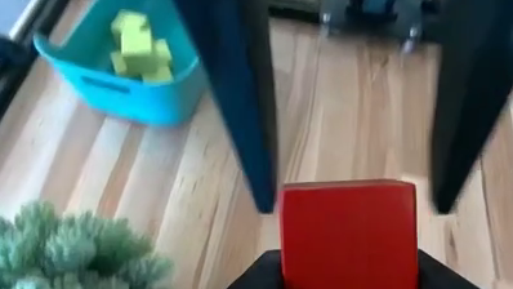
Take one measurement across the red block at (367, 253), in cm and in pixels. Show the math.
Real size: about 2.9 cm
Endpoints: (282, 257), (416, 252)
Size in pixels = sqrt((416 - 282)^2 + (257 - 252)^2) = 134 px
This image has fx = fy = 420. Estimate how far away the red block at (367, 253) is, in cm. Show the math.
Depth = focal length * real size / size in pixels = 420 * 2.9 / 134 = 9.1 cm
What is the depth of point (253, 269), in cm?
9.3
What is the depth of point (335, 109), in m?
0.470
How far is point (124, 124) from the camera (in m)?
0.429
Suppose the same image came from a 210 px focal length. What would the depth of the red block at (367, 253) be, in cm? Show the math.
Depth = focal length * real size / size in pixels = 210 * 2.9 / 134 = 4.5 cm
